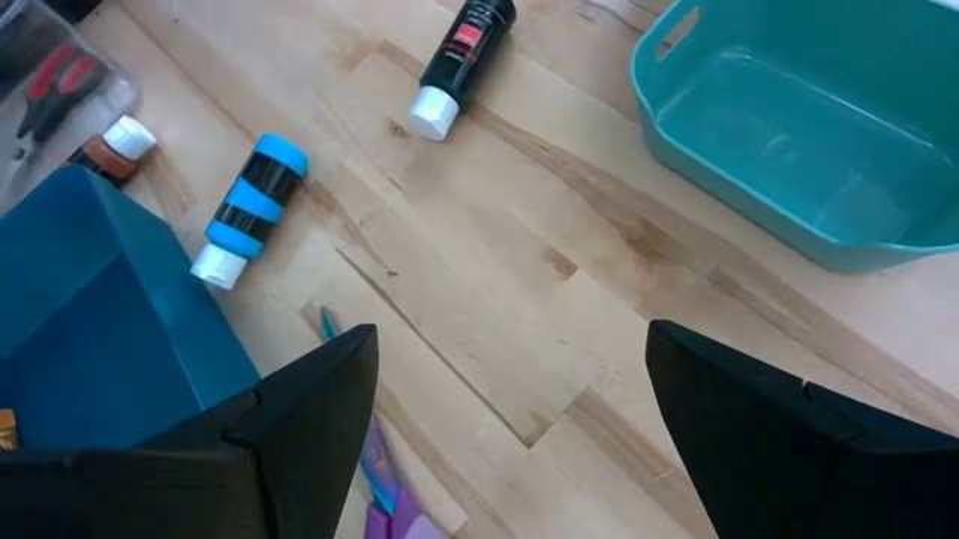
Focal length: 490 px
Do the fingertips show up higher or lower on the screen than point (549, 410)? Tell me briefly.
In the camera image, the fingertips appear higher than point (549, 410).
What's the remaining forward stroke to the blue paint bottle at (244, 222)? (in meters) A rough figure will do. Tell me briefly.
About 0.19 meters.
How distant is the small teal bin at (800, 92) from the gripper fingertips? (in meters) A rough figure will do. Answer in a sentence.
The fingertips are 0.25 meters from the small teal bin at (800, 92).
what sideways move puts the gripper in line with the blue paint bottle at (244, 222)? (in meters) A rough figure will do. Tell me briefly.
Something like 0.15 meters left.
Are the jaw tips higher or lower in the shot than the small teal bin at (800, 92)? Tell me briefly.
The jaw tips are lower in the shot.
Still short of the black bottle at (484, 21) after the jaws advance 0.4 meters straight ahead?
No.
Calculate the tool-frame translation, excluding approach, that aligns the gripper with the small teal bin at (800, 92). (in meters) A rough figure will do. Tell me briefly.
The gripper should go 0.16 meters right and 0.05 meters up.
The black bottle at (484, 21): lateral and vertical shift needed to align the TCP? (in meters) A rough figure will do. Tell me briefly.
Move the gripper 0.01 meters left and 0.09 meters up.
